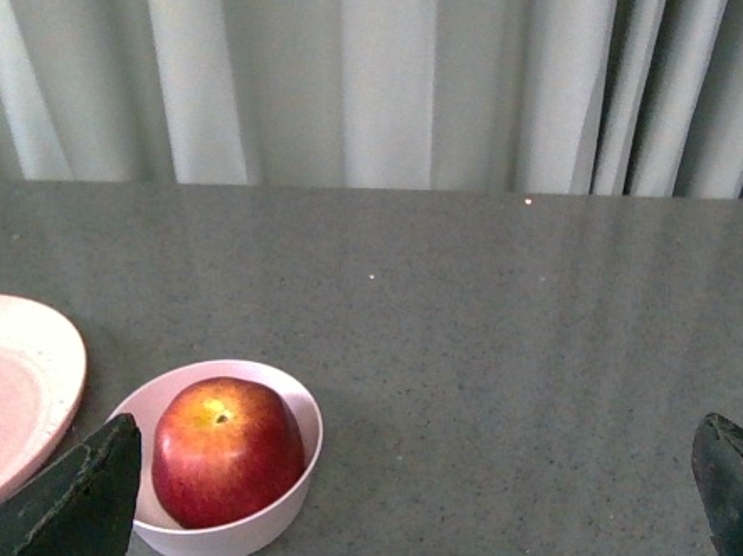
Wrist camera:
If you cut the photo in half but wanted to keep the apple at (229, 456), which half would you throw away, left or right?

right

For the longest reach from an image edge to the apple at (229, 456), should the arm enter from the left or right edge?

right

